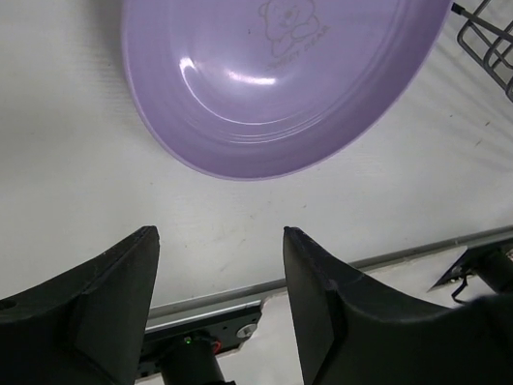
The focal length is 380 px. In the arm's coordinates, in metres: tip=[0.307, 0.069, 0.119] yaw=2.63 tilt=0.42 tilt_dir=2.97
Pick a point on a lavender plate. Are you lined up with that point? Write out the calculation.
Lavender plate: pixel (265, 59)
Spot straight below the gripper: (164, 131)
Gap right in the image: about 0.071 m
Gap up in the image: about 0.018 m
Image right, in the arm's axes = (cos(yaw), sin(yaw)) = (cos(2.63), sin(2.63)) = (-0.872, 0.490)
Image up, in the arm's axes = (-sin(yaw), cos(yaw)) = (-0.490, -0.872)
Move = gap right * image right + gap up * image up = 0.071 * (-0.872, 0.490) + 0.018 * (-0.490, -0.872) = (-0.071, 0.019) m
New position = tip + move = (0.307, 0.069) + (-0.071, 0.019) = (0.236, 0.088) m
Length of the move = sqrt((-0.071)^2 + 0.019^2) = 0.073 m
Lined up (within 0.02 m)? 0.073 >= 0.02, so no
